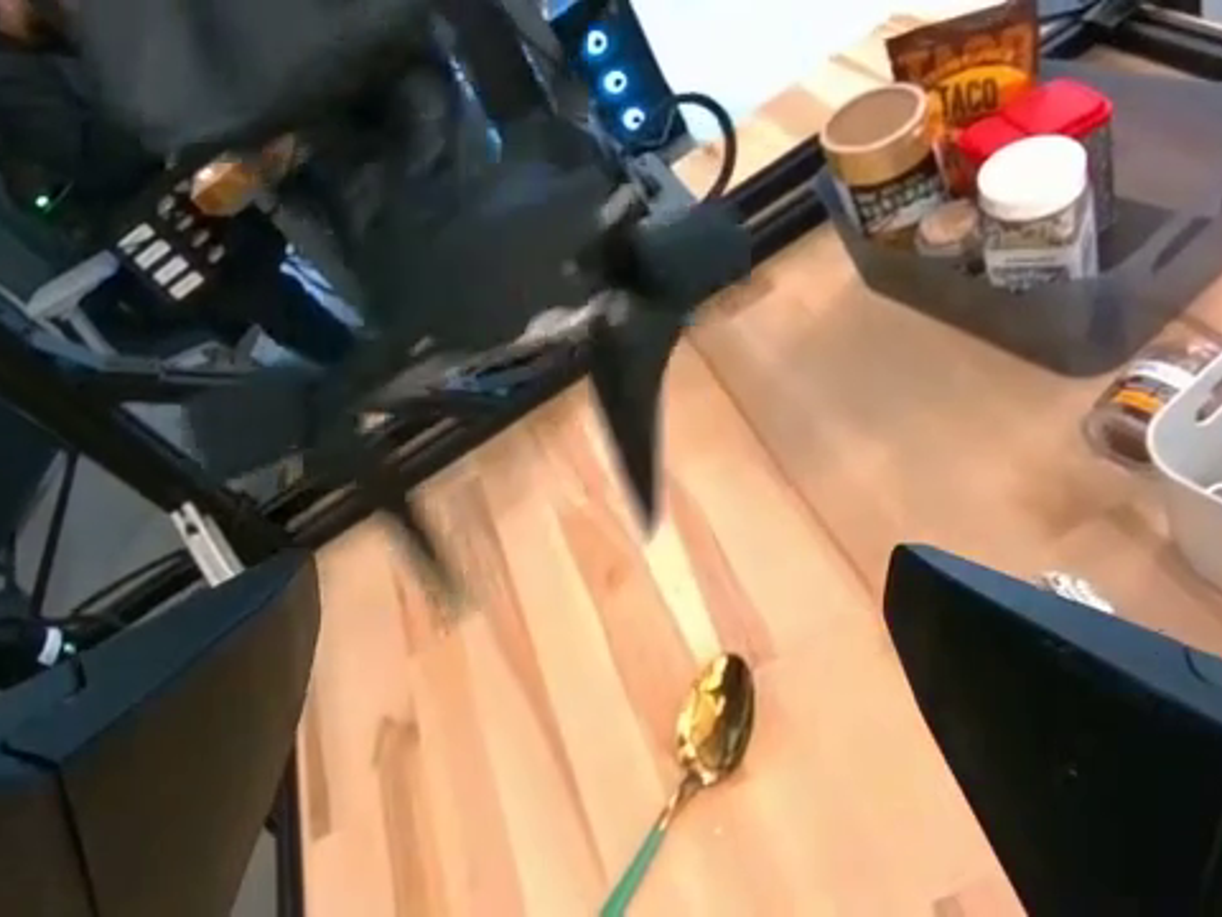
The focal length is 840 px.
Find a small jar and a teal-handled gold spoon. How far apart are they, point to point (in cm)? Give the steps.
Small jar: pixel (1167, 368), depth: about 37.6 cm
Teal-handled gold spoon: pixel (719, 711), depth: about 40.7 cm
Gap across the image: about 25.9 cm
Depth gap = 40.7 - 37.6 = 3.1 cm
Distance = sqrt(gap across the image^2 + depth gap^2) = sqrt(25.9^2 + 3.1^2) = 26.1 cm
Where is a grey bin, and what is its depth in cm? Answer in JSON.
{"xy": [1195, 128], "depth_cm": 42.3}
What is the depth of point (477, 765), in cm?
48.8
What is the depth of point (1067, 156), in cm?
38.7
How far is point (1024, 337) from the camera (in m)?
0.447
